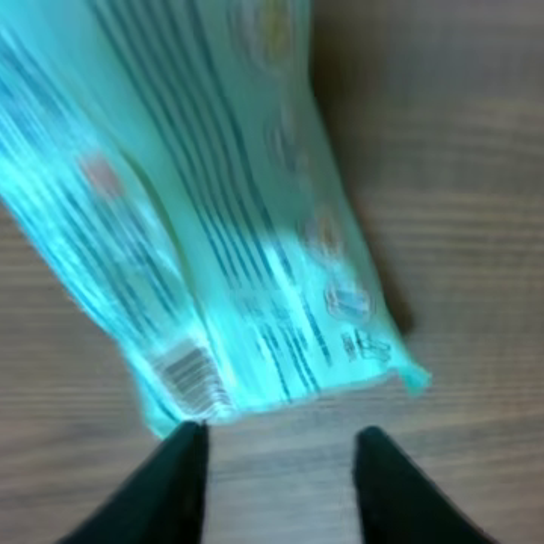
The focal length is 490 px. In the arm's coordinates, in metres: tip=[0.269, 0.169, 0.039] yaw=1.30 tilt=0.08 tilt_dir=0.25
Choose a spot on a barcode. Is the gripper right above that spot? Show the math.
Barcode: pixel (188, 370)
Spot straight below the gripper: (281, 362)
Gap right in the image ≈ -0.022 m
Gap up in the image ≈ -0.003 m
Image right, in the arm's axes = (cos(yaw), sin(yaw)) = (cos(1.30), sin(1.30)) = (0.267, 0.964)
Image up, in the arm's axes = (-sin(yaw), cos(yaw)) = (-0.964, 0.267)
Move = gap right × image right + gap up × image up = -0.022 × (0.267, 0.964) + (-0.003) × (-0.964, 0.267) = (-0.003, -0.022) m
New position = tip + move = (0.269, 0.169) + (-0.003, -0.022) = (0.266, 0.147) m
Length of the move = √((-0.003)² + (-0.022)²) = 0.022 m
Lined up (within 0.02 m)? 0.022 ≥ 0.02, so no
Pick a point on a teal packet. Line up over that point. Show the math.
Teal packet: pixel (234, 277)
Spot straight below the gripper: (281, 362)
Gap right in the image ≈ -0.010 m
Gap up in the image ≈ 0.023 m
Image right, in the arm's axes = (cos(yaw), sin(yaw)) = (cos(1.30), sin(1.30)) = (0.267, 0.964)
Image up, in the arm's axes = (-sin(yaw), cos(yaw)) = (-0.964, 0.267)
Move = gap right × image right + gap up × image up = -0.010 × (0.267, 0.964) + 0.023 × (-0.964, 0.267) = (-0.025, -0.003) m
New position = tip + move = (0.269, 0.169) + (-0.025, -0.003) = (0.244, 0.166) m
Length of the move = √((-0.025)² + (-0.003)²) = 0.025 m
Already lined up (within 0.02 m)? 0.025 ≥ 0.02, so no
